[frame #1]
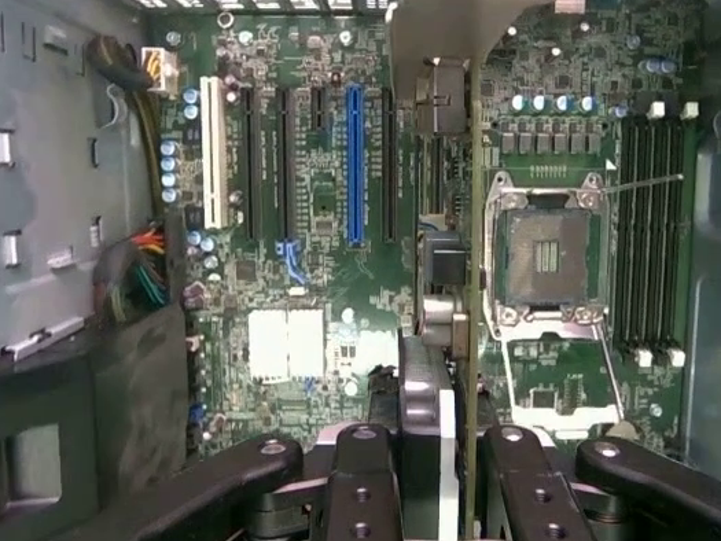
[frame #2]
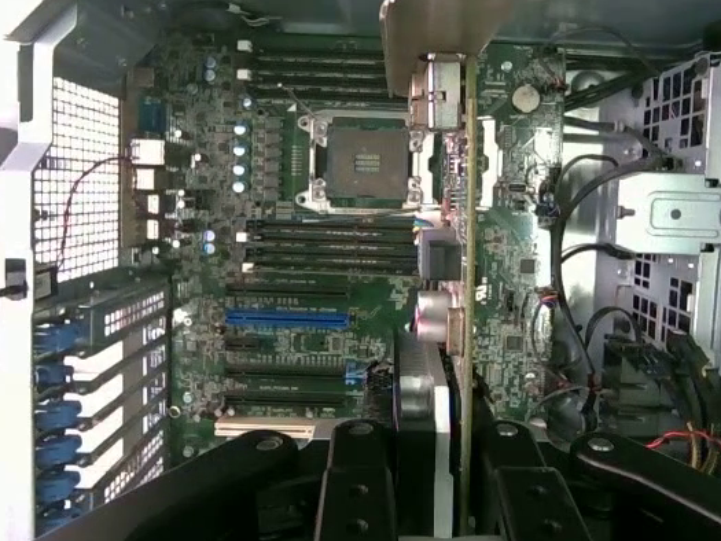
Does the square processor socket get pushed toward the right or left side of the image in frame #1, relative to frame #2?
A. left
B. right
B.
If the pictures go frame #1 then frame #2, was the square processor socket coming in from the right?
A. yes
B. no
A.
